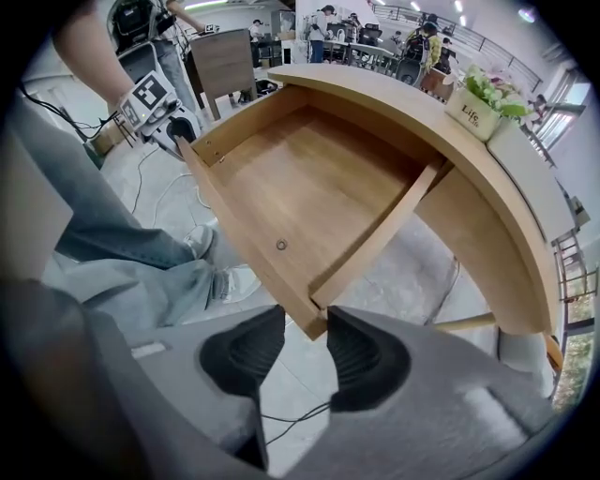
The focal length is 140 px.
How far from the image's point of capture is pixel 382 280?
1.568 feet

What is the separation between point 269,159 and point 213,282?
34.7 centimetres

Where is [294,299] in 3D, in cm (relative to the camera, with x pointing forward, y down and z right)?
(11.2, 5.2, -0.6)

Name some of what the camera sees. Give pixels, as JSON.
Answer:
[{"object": "flower pot", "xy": [478, 104]}]

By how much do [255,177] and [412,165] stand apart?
11.56 inches

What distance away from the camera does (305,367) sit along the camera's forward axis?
1.198 feet

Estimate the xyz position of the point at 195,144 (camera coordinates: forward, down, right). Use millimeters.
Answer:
(218, -186, -217)

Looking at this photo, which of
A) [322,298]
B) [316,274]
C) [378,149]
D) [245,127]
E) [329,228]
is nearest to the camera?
[322,298]

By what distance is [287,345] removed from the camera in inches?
15.53

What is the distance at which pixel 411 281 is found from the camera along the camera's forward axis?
47.2 cm

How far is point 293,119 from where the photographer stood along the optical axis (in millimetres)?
279

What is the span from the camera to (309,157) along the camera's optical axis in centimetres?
23.2

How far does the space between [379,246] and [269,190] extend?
18.5cm

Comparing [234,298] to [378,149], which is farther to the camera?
[234,298]

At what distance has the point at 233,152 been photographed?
270mm

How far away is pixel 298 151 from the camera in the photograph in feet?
0.795

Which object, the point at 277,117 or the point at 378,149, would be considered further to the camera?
the point at 277,117

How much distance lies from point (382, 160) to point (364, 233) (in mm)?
151
